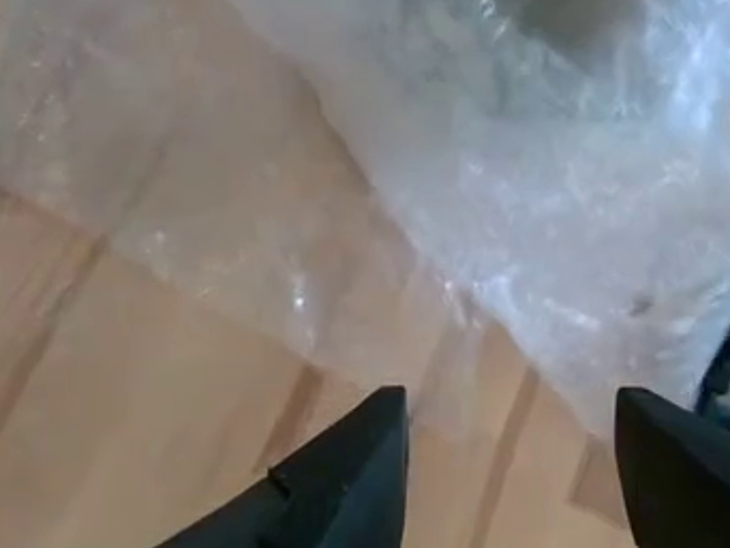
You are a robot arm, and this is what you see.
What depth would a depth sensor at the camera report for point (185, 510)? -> Maybe 225 mm.
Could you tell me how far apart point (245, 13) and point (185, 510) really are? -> Approximately 167 mm.
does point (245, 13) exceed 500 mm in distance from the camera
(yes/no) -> no
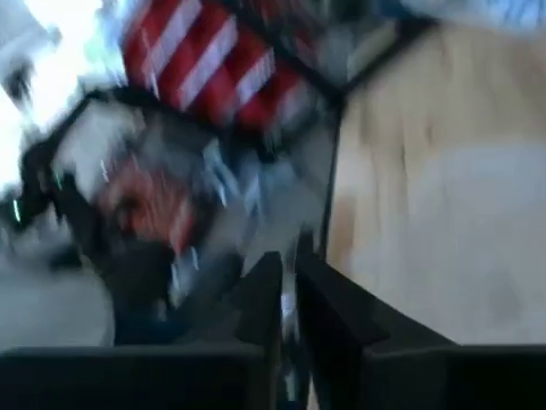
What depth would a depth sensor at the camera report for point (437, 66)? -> Maybe 545 mm.
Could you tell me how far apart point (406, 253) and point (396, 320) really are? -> Approximately 349 mm.
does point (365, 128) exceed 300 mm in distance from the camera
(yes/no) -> yes
